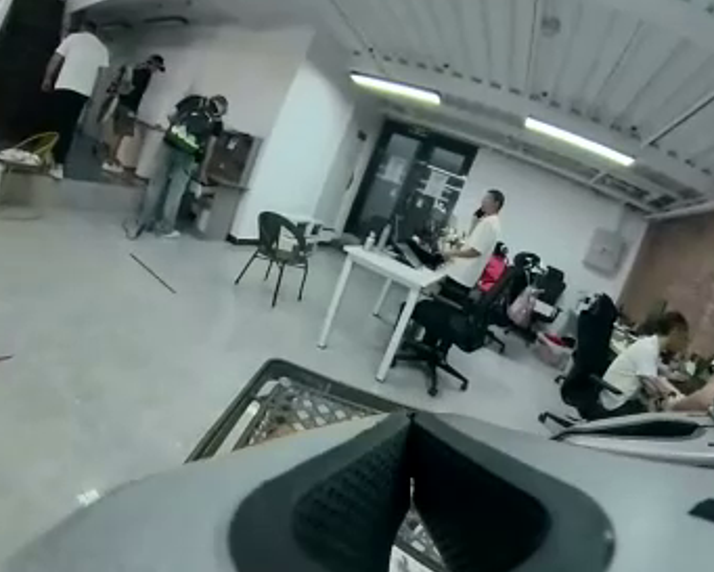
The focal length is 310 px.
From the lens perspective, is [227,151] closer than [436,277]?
No

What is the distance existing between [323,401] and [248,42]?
4.583 m

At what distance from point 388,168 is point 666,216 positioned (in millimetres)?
4132

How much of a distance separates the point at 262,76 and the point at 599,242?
17.295ft

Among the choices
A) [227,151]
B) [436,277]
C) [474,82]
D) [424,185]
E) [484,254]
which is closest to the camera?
[436,277]

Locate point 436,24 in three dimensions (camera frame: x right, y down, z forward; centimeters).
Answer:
(66.0, -241.2, 227.9)

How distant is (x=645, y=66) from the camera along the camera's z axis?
138.6cm

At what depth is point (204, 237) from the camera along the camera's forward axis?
11.406 feet

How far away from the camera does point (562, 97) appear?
8.035ft

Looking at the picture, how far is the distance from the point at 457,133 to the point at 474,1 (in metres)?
2.551

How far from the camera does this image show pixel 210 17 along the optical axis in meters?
3.604

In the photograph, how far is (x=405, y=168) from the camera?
4669mm

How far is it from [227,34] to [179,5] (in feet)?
3.224

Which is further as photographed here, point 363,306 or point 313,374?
point 363,306

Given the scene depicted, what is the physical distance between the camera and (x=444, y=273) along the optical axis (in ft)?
8.005

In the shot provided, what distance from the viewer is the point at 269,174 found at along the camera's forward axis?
11.973ft

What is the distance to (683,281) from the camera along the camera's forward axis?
2.347 m

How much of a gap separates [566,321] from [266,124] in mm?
4986

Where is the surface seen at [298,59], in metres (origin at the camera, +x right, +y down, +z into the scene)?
(-0.767, -2.627, 3.196)

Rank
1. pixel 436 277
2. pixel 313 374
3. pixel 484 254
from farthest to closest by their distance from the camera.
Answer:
pixel 484 254 → pixel 436 277 → pixel 313 374

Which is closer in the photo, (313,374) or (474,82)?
(313,374)

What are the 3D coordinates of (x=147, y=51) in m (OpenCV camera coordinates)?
(-3.738, -3.853, 4.161)

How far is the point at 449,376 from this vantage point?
2471 millimetres
